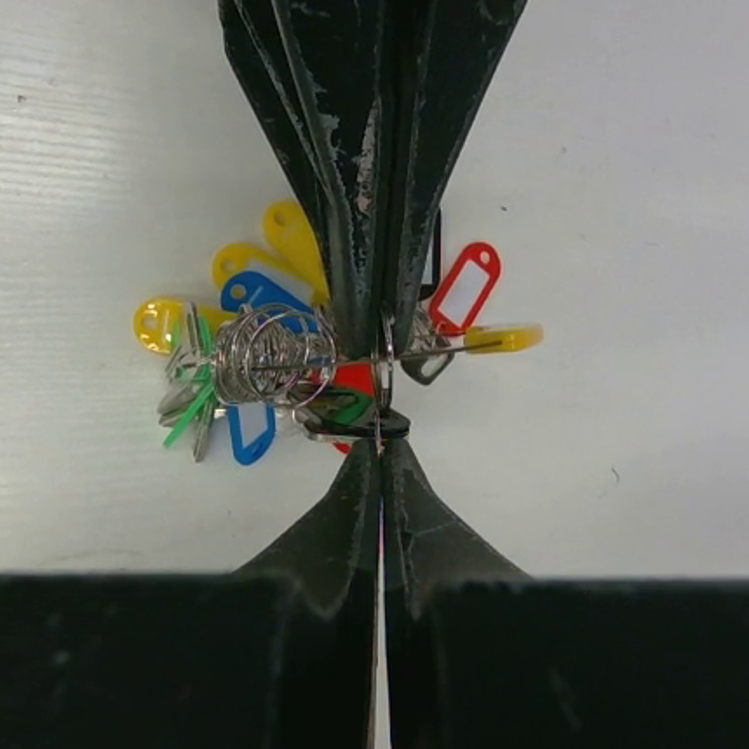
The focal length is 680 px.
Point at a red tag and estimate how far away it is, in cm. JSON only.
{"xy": [464, 293], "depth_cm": 31.2}
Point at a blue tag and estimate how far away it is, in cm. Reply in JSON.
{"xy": [249, 441], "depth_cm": 27.5}
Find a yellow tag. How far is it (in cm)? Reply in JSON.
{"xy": [290, 234], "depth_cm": 27.8}
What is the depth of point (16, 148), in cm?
23.9
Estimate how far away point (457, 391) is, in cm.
31.4
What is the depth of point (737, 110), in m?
0.369
